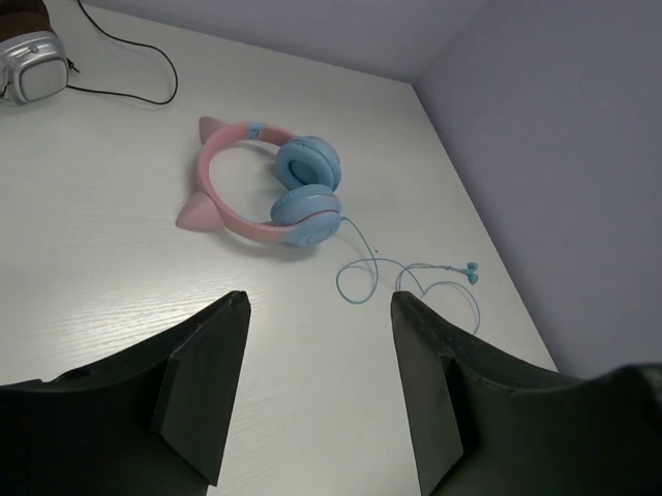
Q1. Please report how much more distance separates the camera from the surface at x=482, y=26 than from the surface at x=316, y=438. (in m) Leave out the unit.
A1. 0.362

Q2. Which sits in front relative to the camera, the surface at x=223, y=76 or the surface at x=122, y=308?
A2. surface at x=122, y=308

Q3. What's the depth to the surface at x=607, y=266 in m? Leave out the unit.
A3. 0.673

